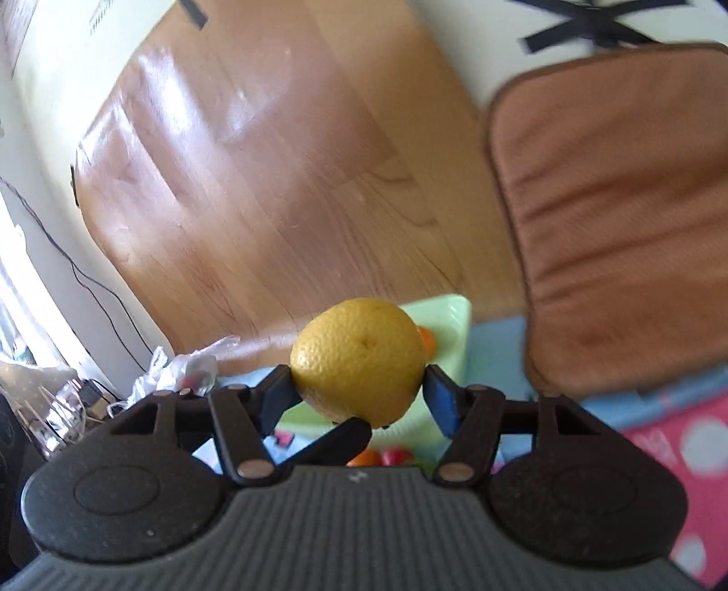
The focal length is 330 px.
the yellow lemon distance from lens	11 cm.
brown cushioned chair pixel	(614, 218)
